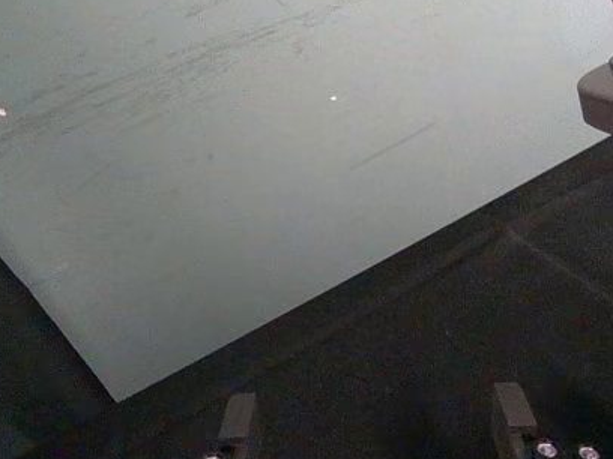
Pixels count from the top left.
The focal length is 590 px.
nearer to lens (the point at (117, 102) / the point at (468, 377)) ... the point at (468, 377)
farther target (the point at (313, 447), the point at (89, 206)) ... the point at (89, 206)
the point at (443, 314) vs the point at (80, 272) nearer camera ... the point at (443, 314)
estimated depth of the point at (191, 194) ... 69.7 centimeters
